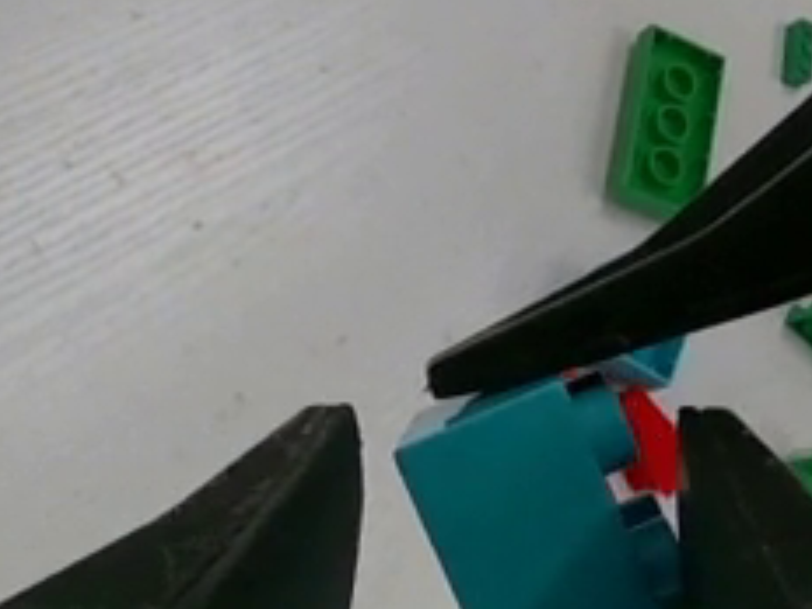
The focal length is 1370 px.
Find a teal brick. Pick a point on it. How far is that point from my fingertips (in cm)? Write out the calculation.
Where the fingertips would meet: pixel (505, 435), depth ≈ 14.9 cm
Teal brick: pixel (533, 561), depth ≈ 14.3 cm
Ahead = object depth − fingertip depth = 14.3 − 14.9 = -0.6 cm
Right of the fingertips ≈ 0.3 cm
Down from the fingertips ≈ 1.2 cm
Distance = √(ahead² + right² + down²) = √((-0.6)² + 0.3² + 1.2²) = 1.4 cm
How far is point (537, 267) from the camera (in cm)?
44.2
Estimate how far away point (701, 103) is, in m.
0.48
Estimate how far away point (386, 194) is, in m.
0.42
